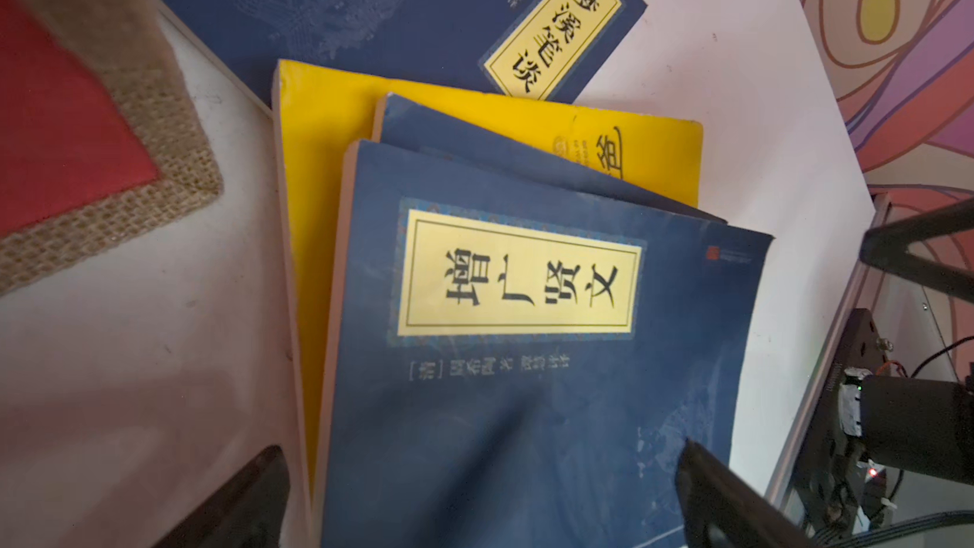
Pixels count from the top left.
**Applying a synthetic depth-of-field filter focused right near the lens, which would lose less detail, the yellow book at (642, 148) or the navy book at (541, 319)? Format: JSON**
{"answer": "the navy book"}

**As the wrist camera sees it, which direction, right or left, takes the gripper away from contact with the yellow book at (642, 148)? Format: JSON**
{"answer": "left"}

